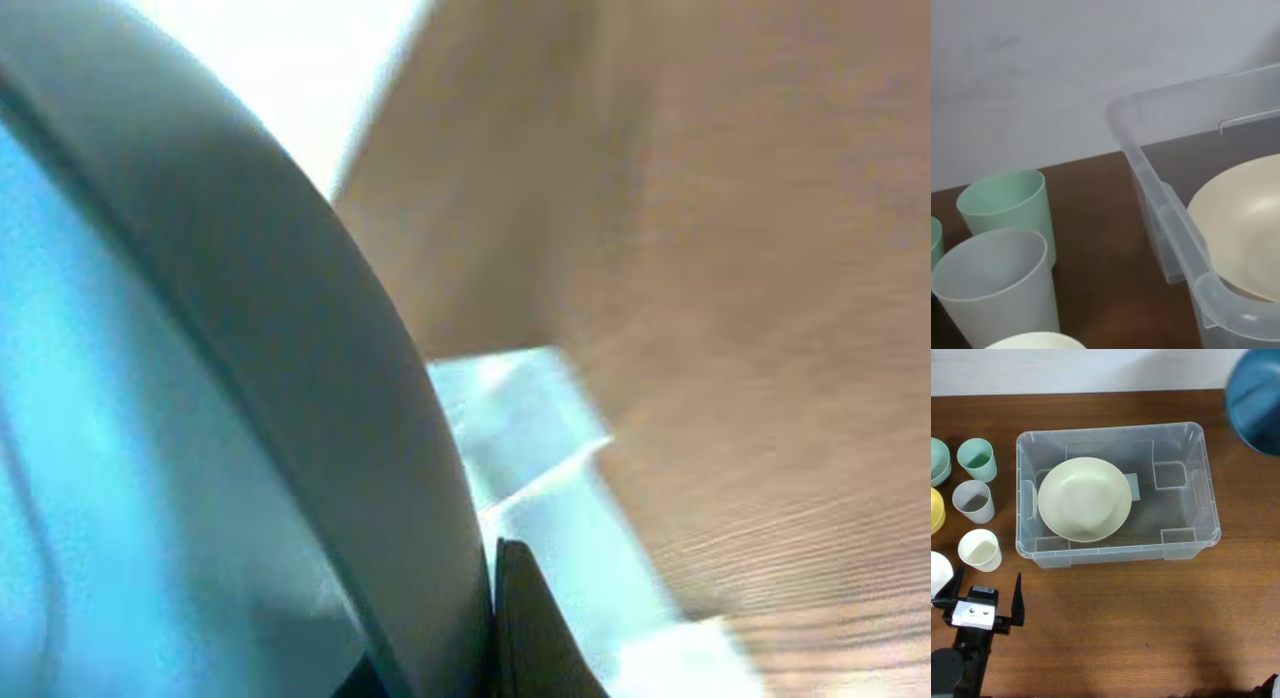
Prompt: For this image, determine the depth of pixel <1211, 93>. Report lengths in centimeters. A rough figure will do. Say it as you would aloud.
Response: Thirty-nine centimetres

Prompt: Work out how far pixel <1203, 47> is from pixel <958, 178>. Report lengths in centimeters. A rough figure will do. Say it as you would aloud.
Response: Thirty-seven centimetres

Prompt: What's the camera's distance to pixel <958, 178>? Report lengths in centimeters. A rough figure will do. Say it as you would aloud.
Response: Sixty-three centimetres

Prompt: Check whether pixel <950, 301> lies at a greater depth than pixel <1114, 145>.
Response: No

Prompt: How far back from the lens is pixel <1203, 47>? Report lengths in centimeters. A rough figure will do. Say it as you would aloud.
Response: Sixty centimetres

Prompt: closer one? pixel <1075, 38> / pixel <1266, 307>
Response: Pixel <1266, 307>

Prompt: What's the length of the vector from pixel <1114, 145> to pixel <1211, 93>? Report lengths in centimeters. A rough figure will do. Say it as you would aloud.
Response: Twenty-six centimetres

